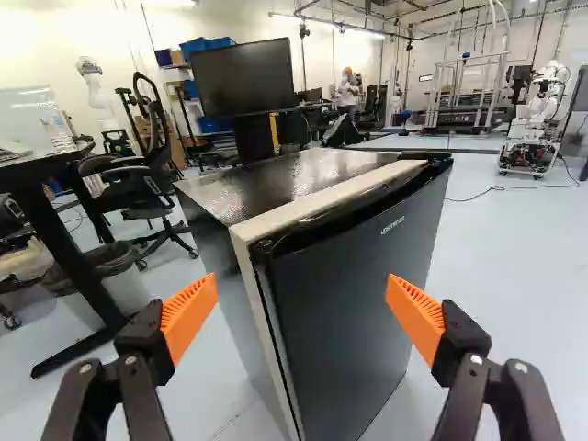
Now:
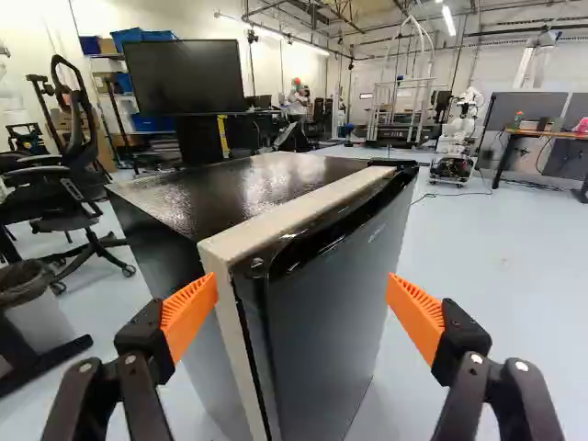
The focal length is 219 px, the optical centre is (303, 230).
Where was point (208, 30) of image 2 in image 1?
[262, 31]
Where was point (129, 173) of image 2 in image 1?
[196, 170]
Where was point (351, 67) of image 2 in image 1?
[409, 48]
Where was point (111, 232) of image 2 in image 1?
[181, 221]
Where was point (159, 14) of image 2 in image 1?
[220, 20]
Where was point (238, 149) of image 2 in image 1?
[287, 144]
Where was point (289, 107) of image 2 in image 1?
[340, 99]
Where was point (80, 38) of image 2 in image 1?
[155, 52]
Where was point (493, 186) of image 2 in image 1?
[581, 178]
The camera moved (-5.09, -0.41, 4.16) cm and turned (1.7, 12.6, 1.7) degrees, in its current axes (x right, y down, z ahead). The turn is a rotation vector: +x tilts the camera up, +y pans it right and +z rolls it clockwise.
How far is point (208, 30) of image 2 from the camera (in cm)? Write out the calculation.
Same point in image 1: (262, 31)
Lens distortion: small
Without the rotation = (262, 31) rotated by (-1.7, -12.6, -1.7) degrees = (205, 31)
Disparity in x = 205 − 208 = -3 px, too small to triangulate
Depth ≈ 459.3 cm
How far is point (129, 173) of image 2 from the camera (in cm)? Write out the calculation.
Same point in image 1: (196, 170)
Lens distortion: small
Without the rotation = (196, 170) rotated by (-1.7, -12.6, -1.7) degrees = (127, 173)
Disparity in x = 127 − 129 = -2 px, too small to triangulate
Depth ≈ 373.6 cm
